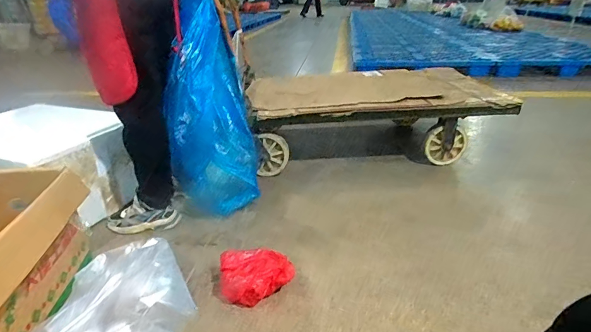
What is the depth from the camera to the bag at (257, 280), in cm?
98.7
